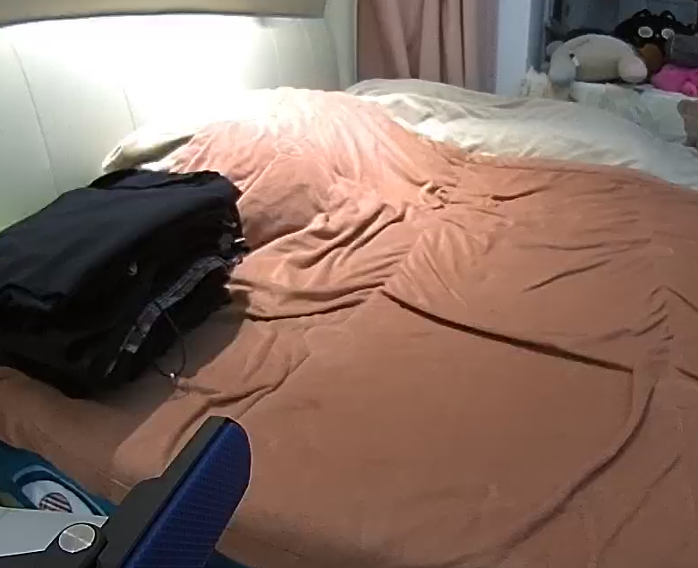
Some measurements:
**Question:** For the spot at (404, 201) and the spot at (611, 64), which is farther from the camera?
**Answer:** spot at (611, 64)

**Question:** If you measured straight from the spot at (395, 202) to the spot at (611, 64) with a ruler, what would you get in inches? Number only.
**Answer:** 47.3

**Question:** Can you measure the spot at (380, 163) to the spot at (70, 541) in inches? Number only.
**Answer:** 41.1

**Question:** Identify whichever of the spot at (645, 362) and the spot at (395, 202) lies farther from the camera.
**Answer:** spot at (395, 202)

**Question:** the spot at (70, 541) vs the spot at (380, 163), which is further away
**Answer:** spot at (380, 163)

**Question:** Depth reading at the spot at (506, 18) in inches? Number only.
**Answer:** 66.9

